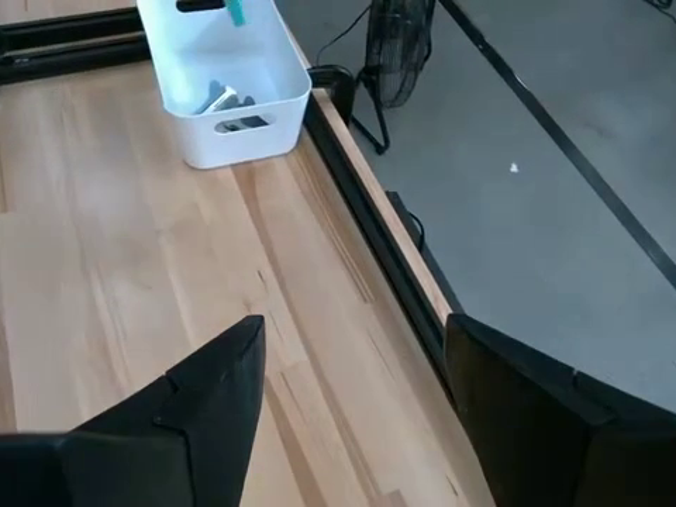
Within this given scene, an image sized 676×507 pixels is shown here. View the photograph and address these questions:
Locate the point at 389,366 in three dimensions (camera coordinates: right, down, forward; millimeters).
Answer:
(44, 98, 396)

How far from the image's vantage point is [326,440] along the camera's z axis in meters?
0.359

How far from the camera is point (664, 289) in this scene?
62.16 inches

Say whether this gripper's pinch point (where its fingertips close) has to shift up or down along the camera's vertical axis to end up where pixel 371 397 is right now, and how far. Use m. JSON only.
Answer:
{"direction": "down", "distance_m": 0.102}

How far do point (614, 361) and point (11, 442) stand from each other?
65.42 inches

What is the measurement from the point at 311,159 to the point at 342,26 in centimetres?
178.3

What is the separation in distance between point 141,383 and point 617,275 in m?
1.644

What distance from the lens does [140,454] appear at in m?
0.045

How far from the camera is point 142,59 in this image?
0.532 m

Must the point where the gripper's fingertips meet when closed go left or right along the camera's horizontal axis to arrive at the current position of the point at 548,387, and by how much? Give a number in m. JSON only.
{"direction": "right", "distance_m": 0.026}

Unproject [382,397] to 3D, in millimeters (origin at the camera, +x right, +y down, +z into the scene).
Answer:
(37, 121, 382)

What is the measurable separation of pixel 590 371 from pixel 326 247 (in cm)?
126.7

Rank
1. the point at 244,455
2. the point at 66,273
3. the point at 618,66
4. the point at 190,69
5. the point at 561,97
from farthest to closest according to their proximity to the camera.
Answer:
the point at 618,66, the point at 561,97, the point at 190,69, the point at 66,273, the point at 244,455

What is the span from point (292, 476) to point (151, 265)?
21.9cm

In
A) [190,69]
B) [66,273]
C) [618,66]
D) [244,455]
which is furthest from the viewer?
[618,66]

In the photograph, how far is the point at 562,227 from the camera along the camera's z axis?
1641mm

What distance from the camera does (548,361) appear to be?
8.1 centimetres

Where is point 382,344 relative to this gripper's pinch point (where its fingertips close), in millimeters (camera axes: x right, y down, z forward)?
(33, 62, 296)

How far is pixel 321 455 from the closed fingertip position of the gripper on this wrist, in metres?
0.282

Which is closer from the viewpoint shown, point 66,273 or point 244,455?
point 244,455

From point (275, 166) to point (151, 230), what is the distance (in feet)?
0.471

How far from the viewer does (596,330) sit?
1457 mm

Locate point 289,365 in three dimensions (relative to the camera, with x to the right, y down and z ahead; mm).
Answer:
(-42, 95, 384)

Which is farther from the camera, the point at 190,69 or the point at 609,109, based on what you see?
the point at 609,109

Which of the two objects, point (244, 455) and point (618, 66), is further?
point (618, 66)

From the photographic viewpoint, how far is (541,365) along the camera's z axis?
7.9cm

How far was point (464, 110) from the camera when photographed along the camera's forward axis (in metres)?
1.865
